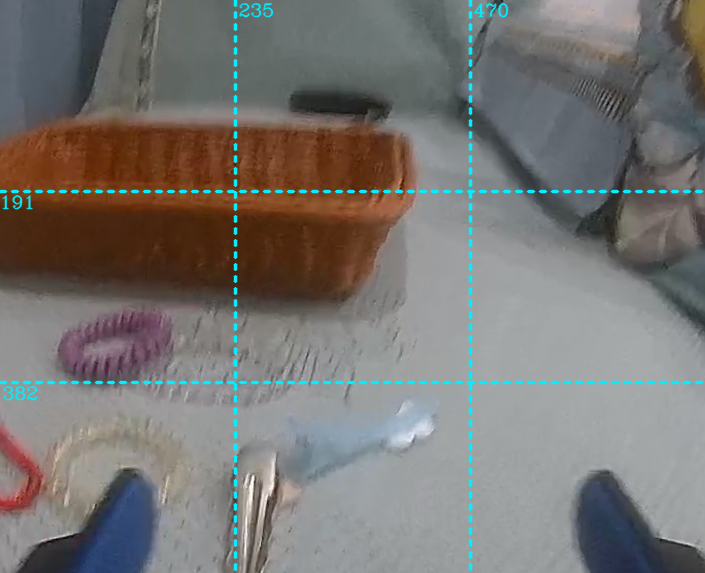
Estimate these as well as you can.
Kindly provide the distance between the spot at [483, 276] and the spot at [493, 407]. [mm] 154
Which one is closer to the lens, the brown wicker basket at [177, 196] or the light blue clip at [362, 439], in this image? light blue clip
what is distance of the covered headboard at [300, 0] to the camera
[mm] 1167
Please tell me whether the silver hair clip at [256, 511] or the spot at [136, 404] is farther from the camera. spot at [136, 404]
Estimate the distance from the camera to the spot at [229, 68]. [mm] 1188
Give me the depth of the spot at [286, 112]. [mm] 1116
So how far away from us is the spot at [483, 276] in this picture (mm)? 409
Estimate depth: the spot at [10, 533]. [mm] 175
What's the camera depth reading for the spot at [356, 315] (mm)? 335
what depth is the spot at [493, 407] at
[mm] 269
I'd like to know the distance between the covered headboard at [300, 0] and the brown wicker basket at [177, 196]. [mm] 1012
